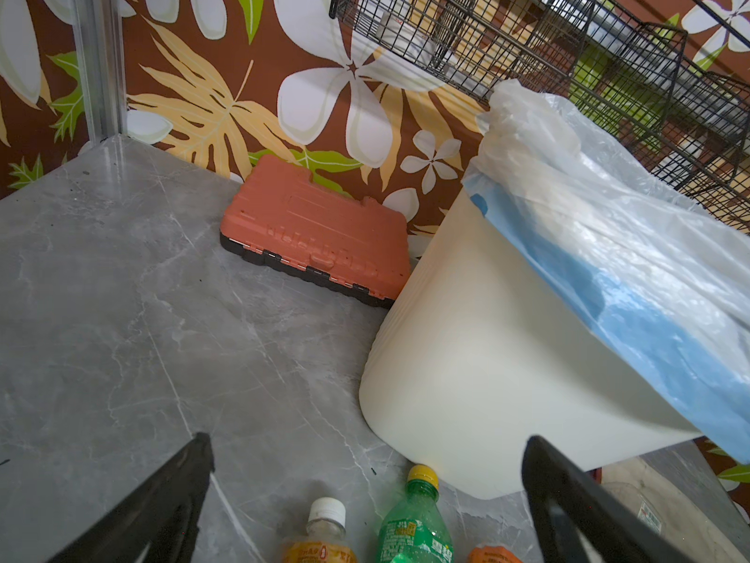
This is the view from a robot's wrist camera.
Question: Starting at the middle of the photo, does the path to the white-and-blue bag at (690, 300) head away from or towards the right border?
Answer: towards

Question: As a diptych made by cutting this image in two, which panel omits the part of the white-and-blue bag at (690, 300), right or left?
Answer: left

